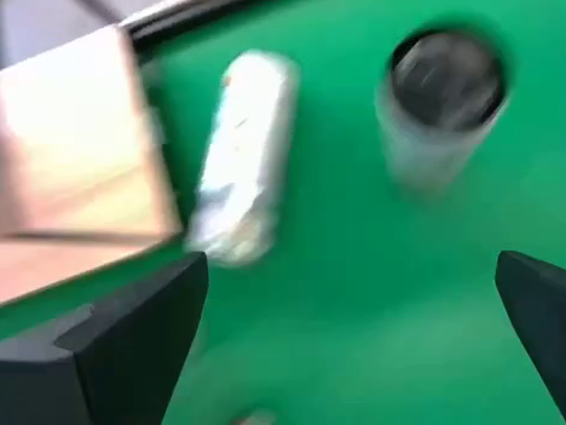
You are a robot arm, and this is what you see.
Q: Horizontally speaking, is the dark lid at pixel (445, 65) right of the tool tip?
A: Yes
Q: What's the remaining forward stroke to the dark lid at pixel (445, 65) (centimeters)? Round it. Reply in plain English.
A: Still 12 centimetres.
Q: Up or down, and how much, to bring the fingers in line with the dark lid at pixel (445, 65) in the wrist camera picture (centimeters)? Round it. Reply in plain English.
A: Moving 5 centimetres up aligns it.
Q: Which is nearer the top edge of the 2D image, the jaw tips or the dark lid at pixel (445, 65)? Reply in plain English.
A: The dark lid at pixel (445, 65) is nearer the top of the 2D image than the jaw tips.
